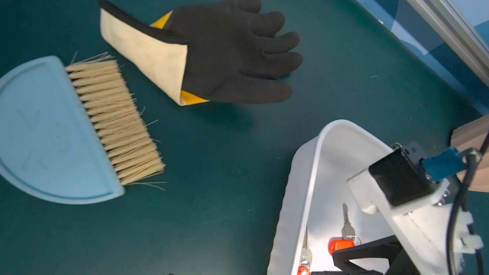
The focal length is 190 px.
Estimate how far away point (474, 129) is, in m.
0.41
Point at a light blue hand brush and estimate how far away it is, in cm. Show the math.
Position in the image: (71, 146)
Endpoints: (75, 63), (75, 203)
Size in the image = 203 − 63 = 140 px
True size ≈ 11.2 cm
Depth = focal length × true size ÷ size in the image = 190 × 11.2 ÷ 140 = 15.2 cm
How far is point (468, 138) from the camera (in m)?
0.41
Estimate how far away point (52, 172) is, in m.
0.15
